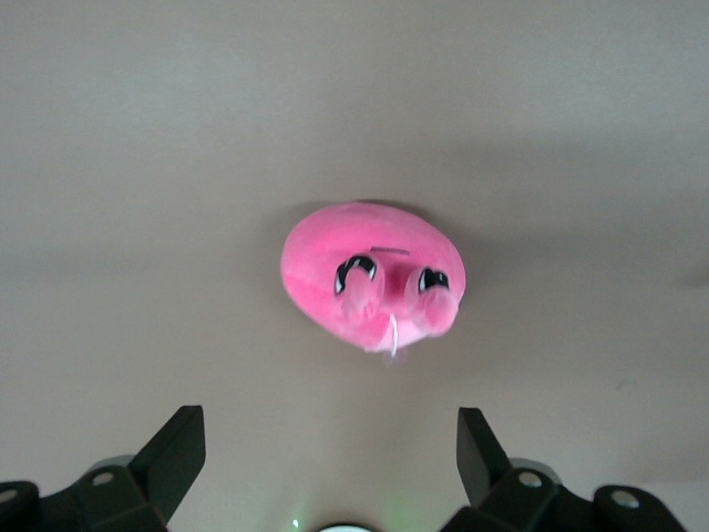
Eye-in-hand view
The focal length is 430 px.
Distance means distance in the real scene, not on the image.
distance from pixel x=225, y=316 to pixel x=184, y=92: 26.5 centimetres
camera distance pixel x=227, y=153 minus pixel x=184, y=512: -17.3 centimetres
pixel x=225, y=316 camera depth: 54.5 centimetres
